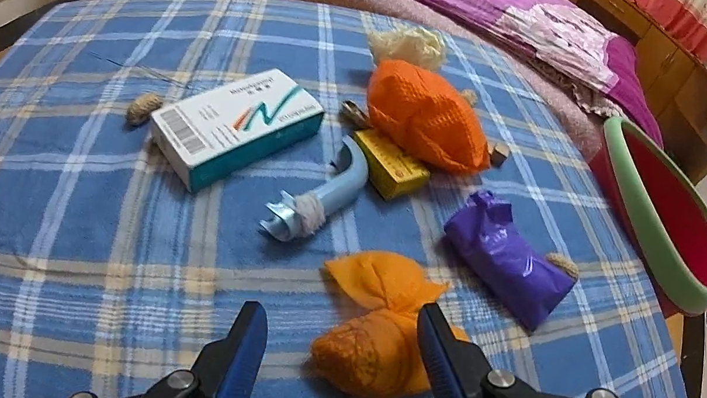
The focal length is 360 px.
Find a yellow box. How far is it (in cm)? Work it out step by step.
Position in the image: (392, 165)
Endpoints: (370, 184), (398, 147)
Size in pixels = sqrt((398 - 370)^2 + (184 - 147)^2) = 46 px
Physical size: about 2.6 cm
Depth = focal length * physical size / size in pixels = 360 * 2.6 / 46 = 20.3 cm
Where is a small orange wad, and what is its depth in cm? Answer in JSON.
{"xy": [380, 341], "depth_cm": 12.3}
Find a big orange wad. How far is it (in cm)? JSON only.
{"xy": [427, 118], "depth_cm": 18.9}
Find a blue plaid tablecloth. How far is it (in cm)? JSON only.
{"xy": [59, 241], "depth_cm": 13.3}
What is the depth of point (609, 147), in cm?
27.5
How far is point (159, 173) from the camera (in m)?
0.171
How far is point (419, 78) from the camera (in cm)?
19.7
